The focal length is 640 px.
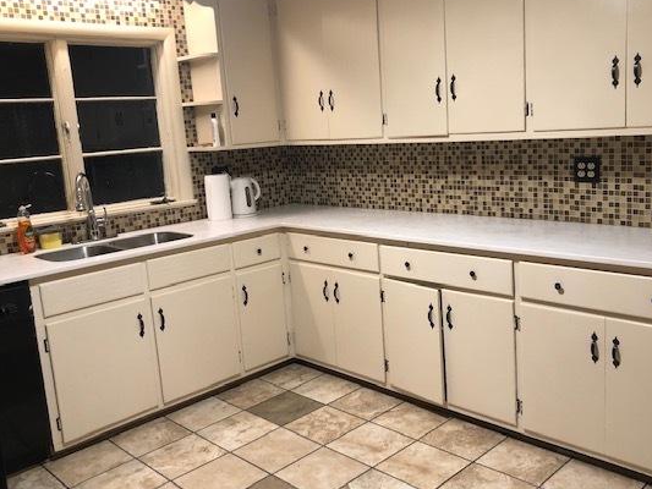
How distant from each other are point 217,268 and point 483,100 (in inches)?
64.3

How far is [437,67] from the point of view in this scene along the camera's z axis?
318cm

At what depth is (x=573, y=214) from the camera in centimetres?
307

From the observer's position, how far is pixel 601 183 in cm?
293

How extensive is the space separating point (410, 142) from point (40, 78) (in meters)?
2.02

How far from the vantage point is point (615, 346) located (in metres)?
2.34

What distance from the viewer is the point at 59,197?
142 inches

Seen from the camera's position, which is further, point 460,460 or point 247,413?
point 247,413

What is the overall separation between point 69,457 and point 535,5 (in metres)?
2.93

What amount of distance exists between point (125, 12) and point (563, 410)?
10.2 feet

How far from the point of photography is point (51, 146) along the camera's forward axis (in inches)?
140

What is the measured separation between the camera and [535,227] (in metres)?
3.01

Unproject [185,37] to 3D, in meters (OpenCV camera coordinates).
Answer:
(-0.86, -1.28, 3.95)

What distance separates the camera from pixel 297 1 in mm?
3826

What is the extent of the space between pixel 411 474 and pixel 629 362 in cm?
96

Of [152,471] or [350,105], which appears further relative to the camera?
[350,105]

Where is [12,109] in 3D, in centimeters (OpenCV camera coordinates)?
(-164, -71, 341)

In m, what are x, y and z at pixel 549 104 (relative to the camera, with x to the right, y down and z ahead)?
(0.98, -0.62, 2.77)

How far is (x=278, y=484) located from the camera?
103 inches

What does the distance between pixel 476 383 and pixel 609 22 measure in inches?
64.2
